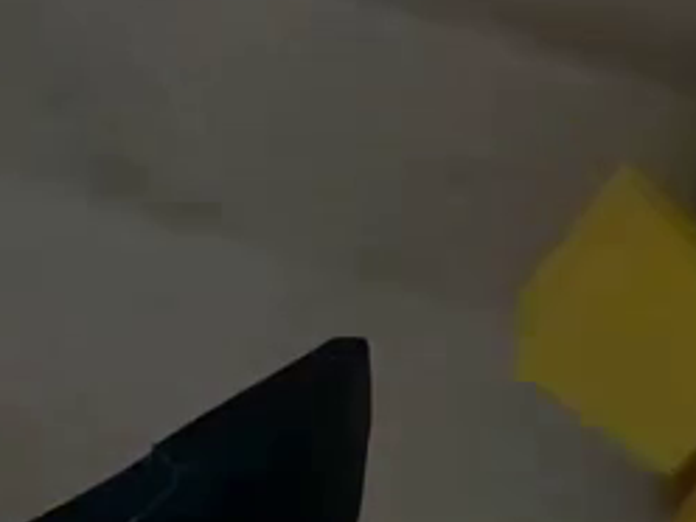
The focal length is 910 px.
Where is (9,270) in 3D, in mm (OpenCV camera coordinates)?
(-60, 1, 177)

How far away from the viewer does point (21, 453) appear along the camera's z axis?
18.9 cm

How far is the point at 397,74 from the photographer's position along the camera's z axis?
15.0 centimetres

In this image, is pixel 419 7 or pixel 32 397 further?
pixel 32 397

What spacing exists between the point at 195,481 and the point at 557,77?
0.097 m

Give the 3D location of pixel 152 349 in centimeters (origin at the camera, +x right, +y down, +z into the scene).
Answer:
(-3.5, 1.6, 17.6)

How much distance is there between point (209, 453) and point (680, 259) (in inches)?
2.86

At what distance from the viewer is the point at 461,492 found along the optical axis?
0.175 metres

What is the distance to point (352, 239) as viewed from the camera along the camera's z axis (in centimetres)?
16.1

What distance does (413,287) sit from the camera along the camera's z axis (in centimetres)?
16.2

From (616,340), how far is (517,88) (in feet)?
0.150

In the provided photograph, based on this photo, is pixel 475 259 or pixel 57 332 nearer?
pixel 475 259

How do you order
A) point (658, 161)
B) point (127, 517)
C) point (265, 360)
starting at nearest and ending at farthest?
point (127, 517) < point (658, 161) < point (265, 360)

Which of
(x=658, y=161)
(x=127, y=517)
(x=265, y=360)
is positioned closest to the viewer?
(x=127, y=517)

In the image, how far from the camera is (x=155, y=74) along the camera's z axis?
15.9 centimetres

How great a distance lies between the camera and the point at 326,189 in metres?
0.159

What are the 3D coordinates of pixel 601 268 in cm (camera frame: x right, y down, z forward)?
(3.6, 0.1, 12.5)

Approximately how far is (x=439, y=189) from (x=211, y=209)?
0.131ft

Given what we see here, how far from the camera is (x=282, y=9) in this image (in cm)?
15.1

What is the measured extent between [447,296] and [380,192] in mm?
22

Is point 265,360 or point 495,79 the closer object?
point 495,79

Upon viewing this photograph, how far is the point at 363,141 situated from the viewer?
155 mm

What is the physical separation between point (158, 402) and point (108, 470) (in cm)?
1.9
